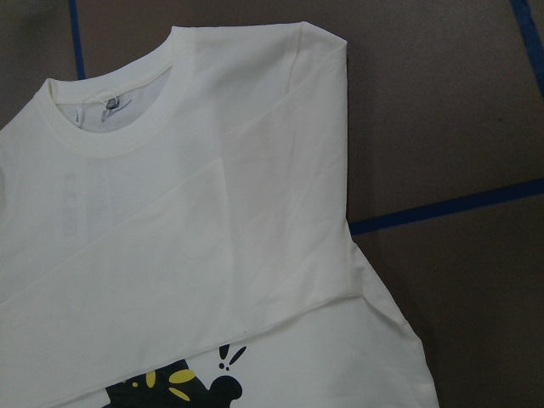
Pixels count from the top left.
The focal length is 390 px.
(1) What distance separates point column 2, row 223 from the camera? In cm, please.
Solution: 44.9 cm
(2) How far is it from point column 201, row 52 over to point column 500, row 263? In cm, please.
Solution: 30.8 cm
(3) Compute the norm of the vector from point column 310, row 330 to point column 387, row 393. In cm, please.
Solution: 7.0 cm
